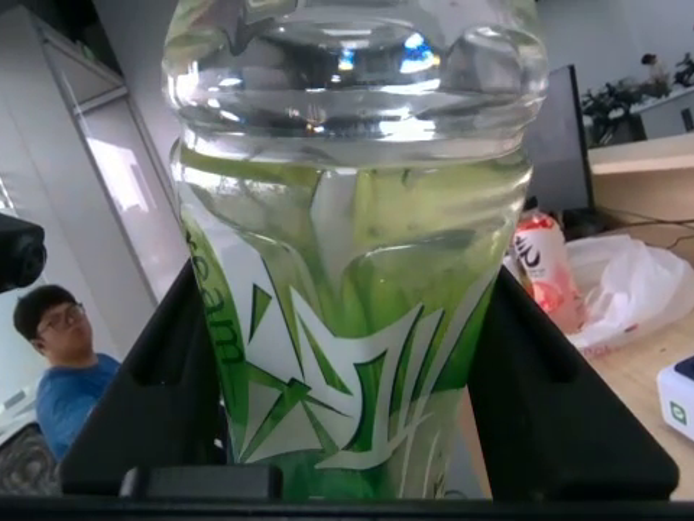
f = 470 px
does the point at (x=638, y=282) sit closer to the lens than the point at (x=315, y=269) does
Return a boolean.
False
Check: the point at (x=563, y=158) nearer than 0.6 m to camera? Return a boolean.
False
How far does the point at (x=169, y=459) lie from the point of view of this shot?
0.066 m
